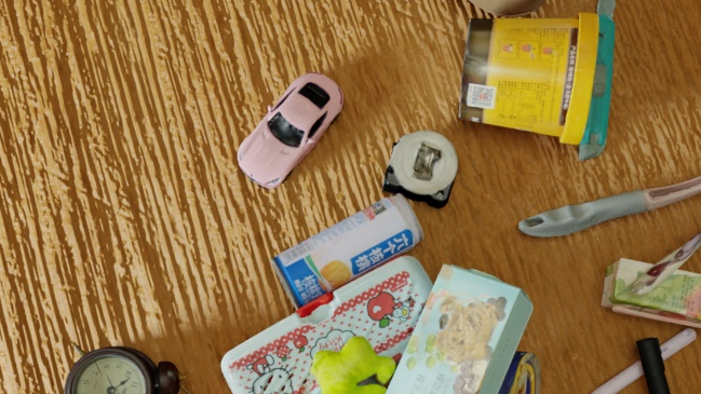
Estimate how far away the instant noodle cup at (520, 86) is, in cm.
90.9
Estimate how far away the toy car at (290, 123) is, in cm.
93.3
